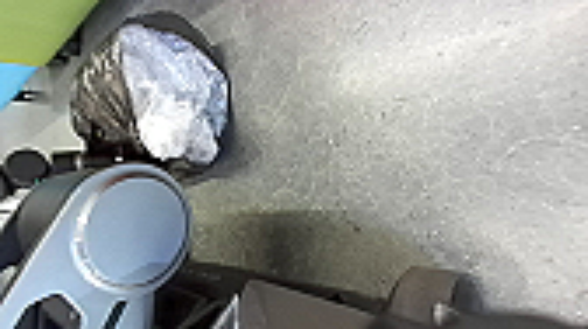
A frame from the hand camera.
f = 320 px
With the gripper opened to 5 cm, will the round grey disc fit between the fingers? no
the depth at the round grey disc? 30.5 cm
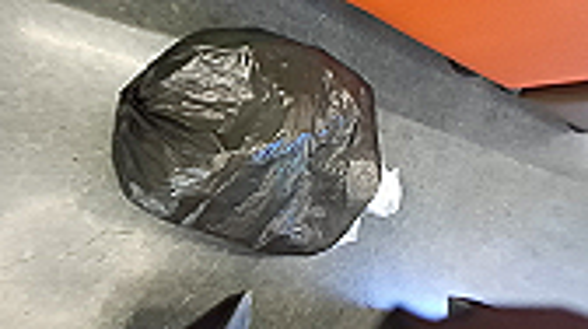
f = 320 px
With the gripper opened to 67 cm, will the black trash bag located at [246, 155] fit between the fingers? yes
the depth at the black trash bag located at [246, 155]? 33.9 cm
